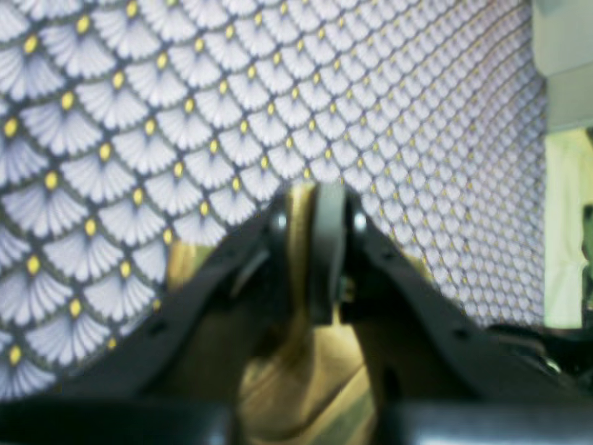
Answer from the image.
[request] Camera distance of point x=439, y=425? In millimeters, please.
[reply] Looks like 40 mm.
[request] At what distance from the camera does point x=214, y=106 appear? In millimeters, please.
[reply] It's roughly 219 mm from the lens.
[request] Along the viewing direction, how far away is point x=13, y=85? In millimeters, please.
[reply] Estimated at 160 mm.
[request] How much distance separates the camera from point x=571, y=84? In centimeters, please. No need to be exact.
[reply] Depth: 61 cm.
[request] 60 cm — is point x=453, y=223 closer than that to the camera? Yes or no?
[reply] yes
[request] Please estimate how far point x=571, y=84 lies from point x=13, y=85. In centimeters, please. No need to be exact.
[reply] About 81 cm.
